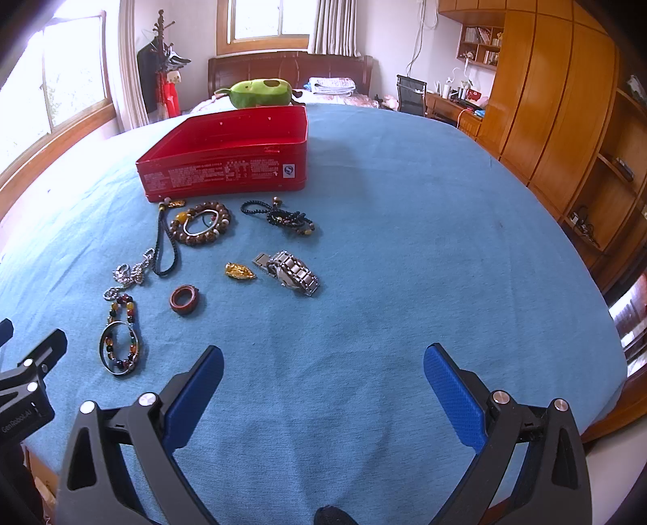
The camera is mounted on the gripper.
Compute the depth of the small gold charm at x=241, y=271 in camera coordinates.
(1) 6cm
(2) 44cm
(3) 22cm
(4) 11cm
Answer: 3
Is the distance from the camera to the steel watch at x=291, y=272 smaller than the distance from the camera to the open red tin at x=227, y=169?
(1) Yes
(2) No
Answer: 1
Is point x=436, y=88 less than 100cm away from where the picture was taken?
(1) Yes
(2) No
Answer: 2
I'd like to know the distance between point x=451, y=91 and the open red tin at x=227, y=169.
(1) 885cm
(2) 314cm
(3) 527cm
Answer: 2
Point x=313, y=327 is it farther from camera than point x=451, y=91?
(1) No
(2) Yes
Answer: 1
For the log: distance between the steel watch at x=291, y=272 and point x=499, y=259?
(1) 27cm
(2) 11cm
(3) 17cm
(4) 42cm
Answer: 1
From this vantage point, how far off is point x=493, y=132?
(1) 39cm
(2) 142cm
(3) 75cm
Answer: 2
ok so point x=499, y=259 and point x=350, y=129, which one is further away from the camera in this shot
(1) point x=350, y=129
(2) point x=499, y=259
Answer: 1
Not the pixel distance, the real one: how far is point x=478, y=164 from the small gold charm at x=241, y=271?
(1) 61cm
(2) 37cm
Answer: 1
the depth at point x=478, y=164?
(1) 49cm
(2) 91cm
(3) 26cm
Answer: 1
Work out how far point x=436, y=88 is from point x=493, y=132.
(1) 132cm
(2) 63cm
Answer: 1
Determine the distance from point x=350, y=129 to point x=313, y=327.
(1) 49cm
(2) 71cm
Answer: 1
